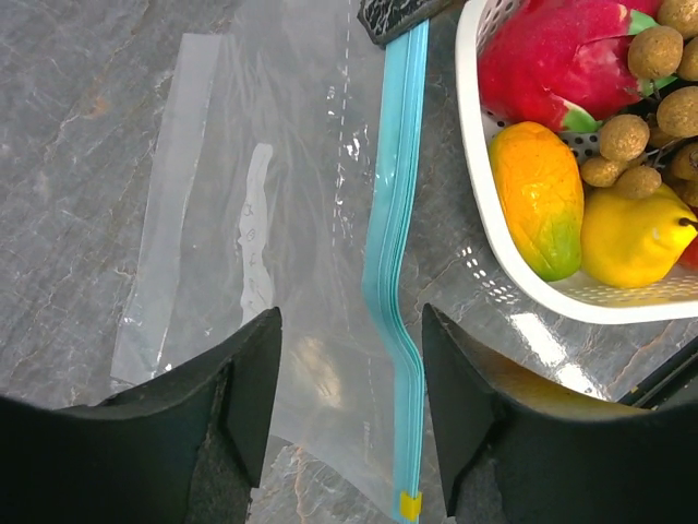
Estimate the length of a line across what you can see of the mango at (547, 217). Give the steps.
Physical span: about 10.7 cm
Endpoints: (522, 122), (563, 277)
Span in the image = sqrt((563 - 522)^2 + (277 - 122)^2) = 160 px
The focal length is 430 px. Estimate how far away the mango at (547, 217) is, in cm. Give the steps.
Depth = focal length * physical span / span in the image = 430 * 10.7 / 160 = 28.8 cm
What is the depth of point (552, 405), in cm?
7.2
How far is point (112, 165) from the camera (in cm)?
34.2
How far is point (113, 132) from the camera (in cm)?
34.5
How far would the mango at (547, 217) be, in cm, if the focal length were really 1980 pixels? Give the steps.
Depth = focal length * physical span / span in the image = 1980 * 10.7 / 160 = 132.4 cm
